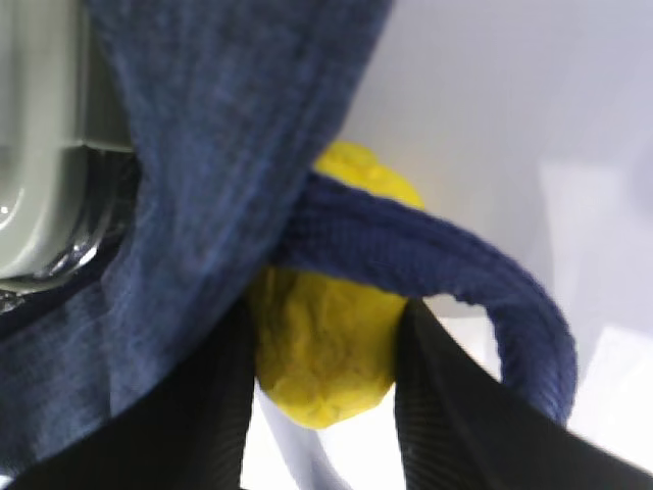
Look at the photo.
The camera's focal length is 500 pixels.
Could you estimate how far the yellow lemon at pixel (327, 348) is from the camera? Tell me briefly.

10.5 cm, roughly.

camera to point (406, 47) distance pls
Answer in a sentence.

The camera is 13.6 cm from point (406, 47).

Estimate the camera's range to point (507, 149). Tell me briefly.

12.8 cm.

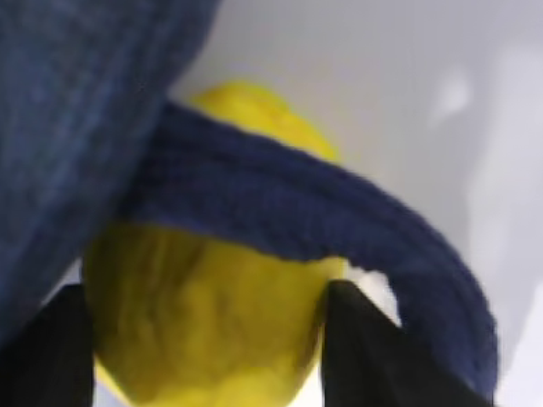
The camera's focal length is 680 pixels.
Could you estimate how far point (397, 120) is from the camera? Tell me briefly.

14.6 cm, roughly.

camera to point (293, 0) distance pls
Answer in a sentence.

The camera is 15.0 cm from point (293, 0).

Estimate the camera's range to point (460, 48). Tell me briefly.

13.9 cm.

